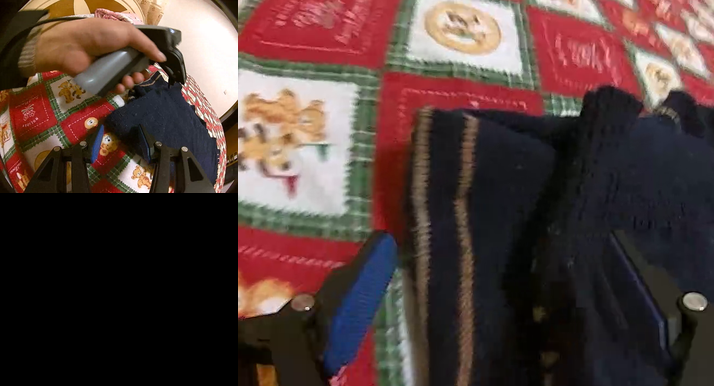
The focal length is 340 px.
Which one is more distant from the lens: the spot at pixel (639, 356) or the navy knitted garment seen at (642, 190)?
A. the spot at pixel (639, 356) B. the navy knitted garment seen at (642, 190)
B
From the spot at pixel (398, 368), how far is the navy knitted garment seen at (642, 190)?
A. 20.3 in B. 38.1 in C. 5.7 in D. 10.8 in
C
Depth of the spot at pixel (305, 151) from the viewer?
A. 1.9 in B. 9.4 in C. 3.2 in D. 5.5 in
D
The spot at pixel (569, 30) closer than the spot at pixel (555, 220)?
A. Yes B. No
B
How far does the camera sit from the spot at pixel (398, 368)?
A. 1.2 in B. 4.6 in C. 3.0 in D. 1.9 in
B
